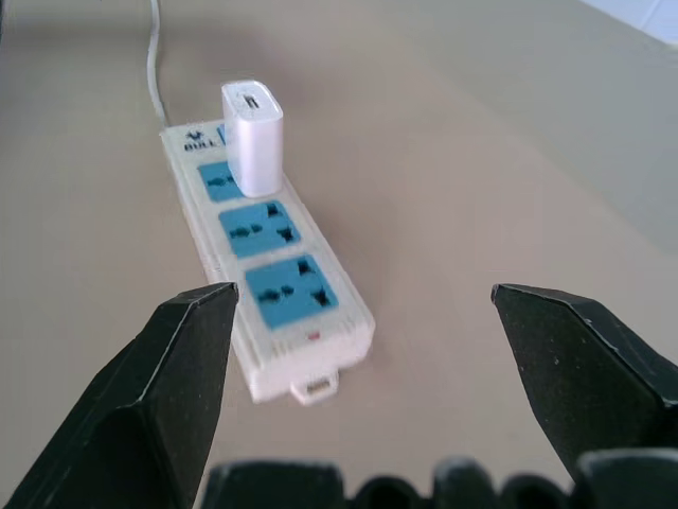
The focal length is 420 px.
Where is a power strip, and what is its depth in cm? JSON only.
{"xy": [302, 323], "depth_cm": 17.7}
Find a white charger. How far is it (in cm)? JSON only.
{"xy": [252, 113], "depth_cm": 19.4}
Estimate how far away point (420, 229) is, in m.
0.273
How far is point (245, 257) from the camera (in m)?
0.195
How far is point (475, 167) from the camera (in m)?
0.322
